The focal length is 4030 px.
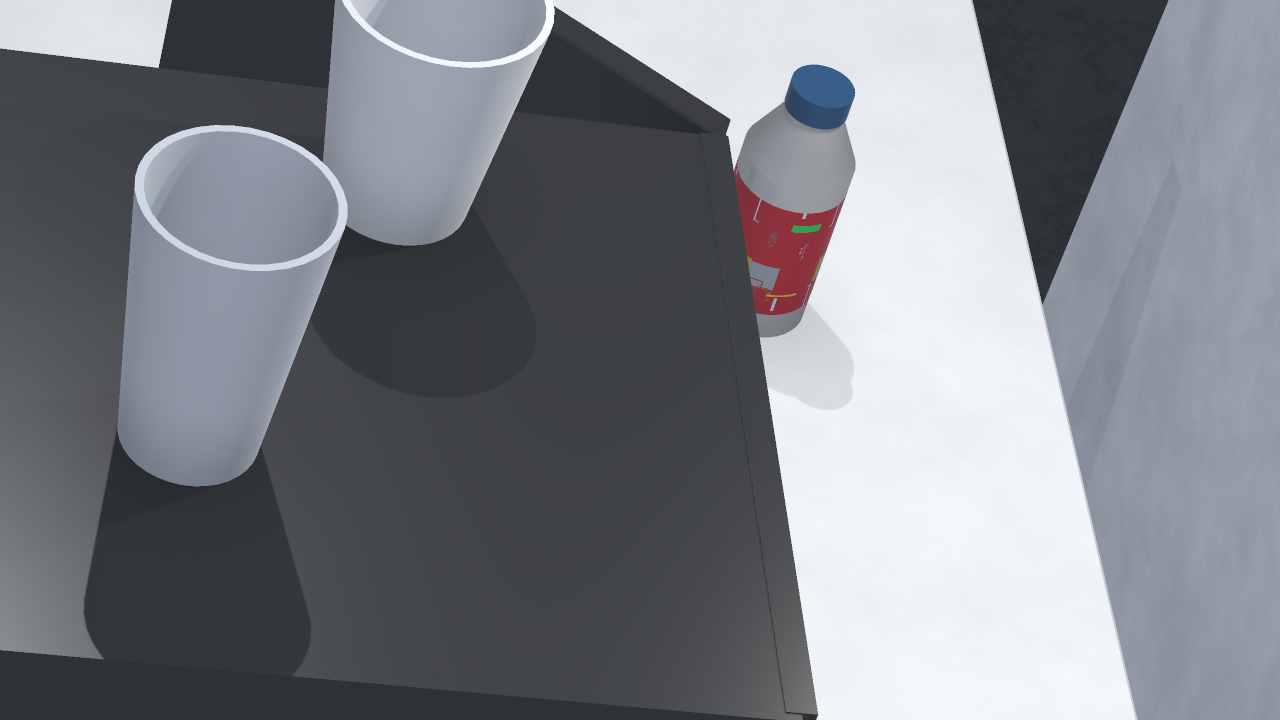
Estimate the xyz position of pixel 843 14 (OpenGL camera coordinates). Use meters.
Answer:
(0.106, 0.180, -2.102)

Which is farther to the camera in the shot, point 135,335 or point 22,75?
point 22,75

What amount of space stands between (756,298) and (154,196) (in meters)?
0.599

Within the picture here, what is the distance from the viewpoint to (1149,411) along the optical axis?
226.3cm

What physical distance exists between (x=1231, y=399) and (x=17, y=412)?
3.055 ft

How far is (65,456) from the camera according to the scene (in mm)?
1365

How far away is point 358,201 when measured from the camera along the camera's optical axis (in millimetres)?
1470

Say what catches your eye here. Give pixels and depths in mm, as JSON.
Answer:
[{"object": "cup", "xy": [215, 311], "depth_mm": 1302}]

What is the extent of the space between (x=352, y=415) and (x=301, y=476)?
0.037 meters

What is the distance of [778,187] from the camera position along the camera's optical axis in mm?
1843

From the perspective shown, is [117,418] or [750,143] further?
[750,143]

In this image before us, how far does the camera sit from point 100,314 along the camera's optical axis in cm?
141.8

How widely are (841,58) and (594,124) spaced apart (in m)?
0.535

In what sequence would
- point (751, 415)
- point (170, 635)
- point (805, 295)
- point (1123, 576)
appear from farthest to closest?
point (1123, 576) > point (805, 295) > point (751, 415) > point (170, 635)

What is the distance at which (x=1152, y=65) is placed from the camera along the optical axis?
2319 mm

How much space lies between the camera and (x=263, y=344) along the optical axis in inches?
51.95

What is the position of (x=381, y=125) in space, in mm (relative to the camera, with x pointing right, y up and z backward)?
(-92, 84, -1437)

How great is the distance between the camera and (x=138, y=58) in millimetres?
1945
